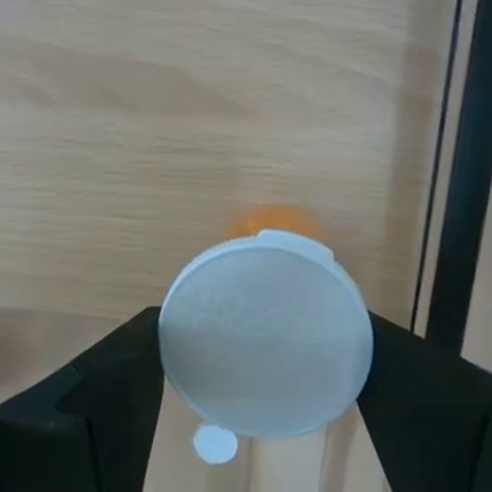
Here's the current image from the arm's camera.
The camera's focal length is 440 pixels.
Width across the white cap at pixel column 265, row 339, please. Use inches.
1.7 inches

